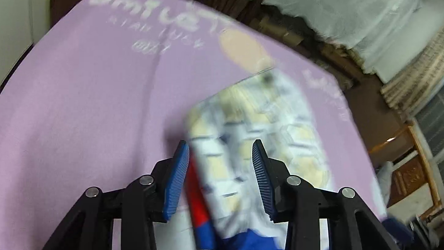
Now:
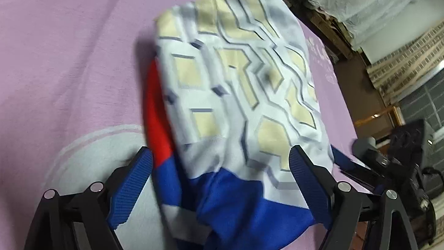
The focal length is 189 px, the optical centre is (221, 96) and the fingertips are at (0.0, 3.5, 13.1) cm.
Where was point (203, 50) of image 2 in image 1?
[228, 145]
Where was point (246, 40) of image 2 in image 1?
[262, 124]
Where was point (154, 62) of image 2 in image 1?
[190, 160]
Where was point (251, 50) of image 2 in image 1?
[266, 135]
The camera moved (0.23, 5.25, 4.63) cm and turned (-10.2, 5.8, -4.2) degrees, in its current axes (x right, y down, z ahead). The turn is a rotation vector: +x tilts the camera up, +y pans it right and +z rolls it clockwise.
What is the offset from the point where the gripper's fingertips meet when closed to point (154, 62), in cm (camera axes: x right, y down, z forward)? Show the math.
Match in image 1: (190, 160)
Lens distortion: small
Without the rotation = (190, 160) rotated by (10.2, -5.8, 4.2) degrees = (168, 122)
Disparity in y = 122 − 62 = 60 px
Pixels from centre = 122 − 96 = 26 px
Depth = (focal length × move down − pixels from centre × move ahead) / disparity = (189 × 5.25 − 26 × 4.63) / 60 = (992.25 − 120.38) / 60 = 871.87 / 60 = 14.5 cm
Right of the camera ≈ -5.5 cm
Down from the camera ≈ -2.8 cm
Offset = (right, down, depth) − fingertips = (-5.5, -2.8, 14.5) − (0.0, 3.5, 13.1) = (-5.5, -6.3, 1.4) cm
Between the fingers? no
